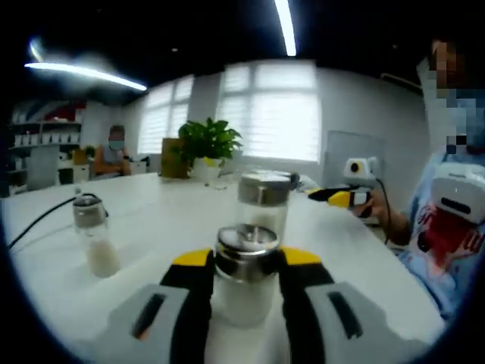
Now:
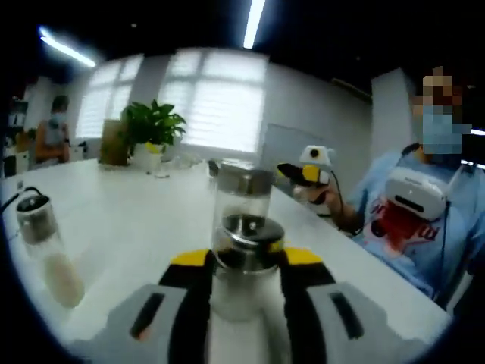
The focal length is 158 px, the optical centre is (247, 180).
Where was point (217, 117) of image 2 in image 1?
[277, 128]
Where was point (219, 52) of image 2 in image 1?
[267, 64]
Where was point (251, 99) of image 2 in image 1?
[306, 107]
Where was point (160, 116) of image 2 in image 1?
[215, 132]
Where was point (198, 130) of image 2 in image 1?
[257, 143]
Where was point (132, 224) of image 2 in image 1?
[180, 227]
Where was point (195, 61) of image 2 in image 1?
[246, 75]
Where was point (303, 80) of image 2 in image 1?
[353, 81]
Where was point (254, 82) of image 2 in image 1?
[306, 89]
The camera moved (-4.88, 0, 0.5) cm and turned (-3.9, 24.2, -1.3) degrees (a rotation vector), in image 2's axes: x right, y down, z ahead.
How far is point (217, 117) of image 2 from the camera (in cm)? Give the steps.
In image 1: (277, 128)
Lens distortion: small
Corrected for the turn = (277, 128) rotated by (3.9, -24.2, 1.3) degrees = (210, 115)
Shift in x = 210 − 217 = -7 px, too small to triangulate
Estimated depth ≈ 221.9 cm
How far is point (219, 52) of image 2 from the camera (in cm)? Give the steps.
In image 1: (267, 64)
Lens distortion: too large to triangulate
Estimated depth ≈ 202.7 cm
